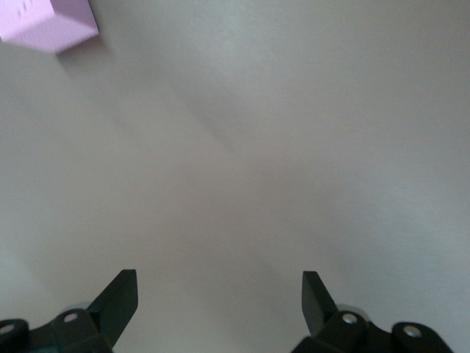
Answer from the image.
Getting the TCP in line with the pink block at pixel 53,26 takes 15.9 cm left and 19.4 cm up.
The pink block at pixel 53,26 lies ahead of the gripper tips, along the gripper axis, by 11.3 cm.
